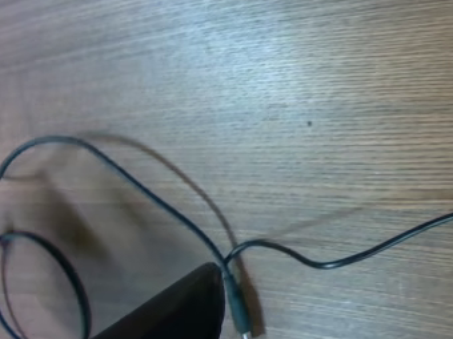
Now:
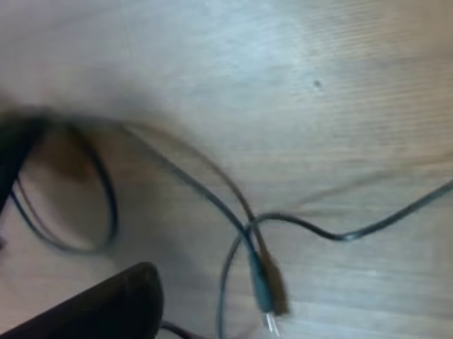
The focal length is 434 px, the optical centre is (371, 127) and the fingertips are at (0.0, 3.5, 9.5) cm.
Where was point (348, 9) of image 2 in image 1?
[344, 61]
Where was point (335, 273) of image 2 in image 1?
[312, 301]
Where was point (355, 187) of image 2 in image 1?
[336, 220]
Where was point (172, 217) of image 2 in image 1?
[148, 239]
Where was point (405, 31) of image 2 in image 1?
[394, 85]
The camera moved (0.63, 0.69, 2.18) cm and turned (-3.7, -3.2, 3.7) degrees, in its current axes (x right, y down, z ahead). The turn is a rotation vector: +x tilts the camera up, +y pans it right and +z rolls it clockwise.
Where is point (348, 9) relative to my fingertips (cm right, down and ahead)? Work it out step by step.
Match in image 1: (344, 61)
Lens distortion: small
Corrected for the turn = (344, 61) rotated by (3.7, 3.2, -3.7) degrees = (363, 33)
Parallax in y = 33 − 9 = 24 px
Pixels from centre = 33 − 127 = -94 px
Depth = (focal length × move down − pixels from centre × move ahead) ÷ parallax = (434 × 0.69 − (-94) × 2.18) ÷ 24 = (299.46 − (-204.92)) ÷ 24 = 504.38 ÷ 24 = 21.0 cm
Right of the camera = (x − centre x) × depth ÷ focal length = (348 − 371) × 21.0 ÷ 434 = -1.1 cm
Down from the camera = (y − centre y) × depth ÷ focal length = (9 − 127) × 21.0 ÷ 434 = -5.7 cm
Offset = (right, down, depth) − fingertips = (-1.1, -5.7, 21.0) − (0.0, 3.5, 9.5) = (-1.1, -9.2, 11.5) cm
Would closing now pinch that exact spot? no
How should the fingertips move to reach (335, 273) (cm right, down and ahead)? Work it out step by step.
Match in image 1: (312, 301)
Lens distortion: small
Corrected for the turn = (312, 301) rotated by (3.7, 3.2, -3.7) degrees = (348, 271)
Parallax in x = 348 − 335 = 13 px
Pixels from centre = 348 − 371 = -23 px
Depth = (focal length × move right − pixels from centre × move ahead) ÷ parallax = (434 × 0.63 − (-23) × 2.18) ÷ 13 = (273.42 − (-50.14)) ÷ 13 = 323.56 ÷ 13 = 24.9 cm
Right of the camera = (x − centre x) × depth ÷ focal length = (335 − 371) × 24.9 ÷ 434 = -2.1 cm
Down from the camera = (y − centre y) × depth ÷ focal length = (273 − 127) × 24.9 ÷ 434 = 8.4 cm
Offset = (right, down, depth) − fingertips = (-2.1, 8.4, 24.9) − (0.0, 3.5, 9.5) = (-2.1, 4.9, 15.4) cm
Would closing now pinch that exact spot? no
